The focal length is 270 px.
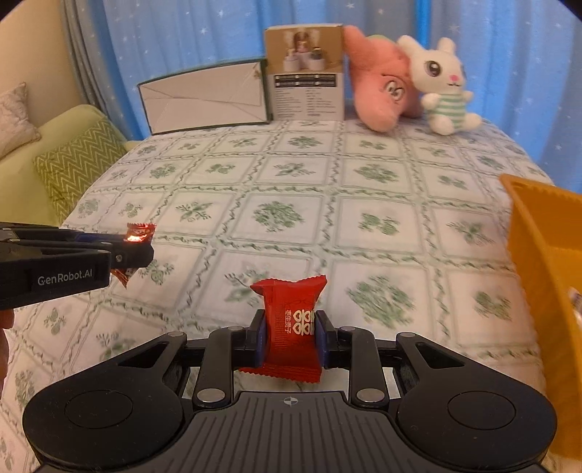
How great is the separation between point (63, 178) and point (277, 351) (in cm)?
117.5

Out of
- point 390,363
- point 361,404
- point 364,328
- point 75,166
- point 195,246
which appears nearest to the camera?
point 361,404

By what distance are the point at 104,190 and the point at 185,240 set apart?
0.237m

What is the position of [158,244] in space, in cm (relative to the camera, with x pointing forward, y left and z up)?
(26.2, 13.6, 0.8)

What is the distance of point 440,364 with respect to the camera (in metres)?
0.070

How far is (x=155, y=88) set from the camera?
0.428 m

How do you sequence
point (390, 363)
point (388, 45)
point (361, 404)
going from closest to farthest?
point (361, 404) → point (390, 363) → point (388, 45)

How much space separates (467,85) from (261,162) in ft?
1.825

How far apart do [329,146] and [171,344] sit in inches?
14.10

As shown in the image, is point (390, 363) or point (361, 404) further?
point (390, 363)

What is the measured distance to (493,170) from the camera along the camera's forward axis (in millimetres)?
312

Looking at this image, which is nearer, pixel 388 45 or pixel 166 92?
pixel 388 45

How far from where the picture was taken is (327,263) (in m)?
0.226

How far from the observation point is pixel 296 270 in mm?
225

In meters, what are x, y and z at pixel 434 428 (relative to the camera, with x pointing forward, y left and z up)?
(0.042, -0.030, -0.037)

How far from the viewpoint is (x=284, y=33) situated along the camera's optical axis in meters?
0.349

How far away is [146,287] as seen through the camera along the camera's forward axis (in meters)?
0.224

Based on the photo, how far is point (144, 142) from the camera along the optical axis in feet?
1.605

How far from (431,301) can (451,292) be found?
0.071 feet

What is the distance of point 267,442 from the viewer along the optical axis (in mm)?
43

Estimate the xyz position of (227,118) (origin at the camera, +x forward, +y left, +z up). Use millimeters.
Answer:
(462, 117, 251)

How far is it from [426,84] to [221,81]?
0.355 m
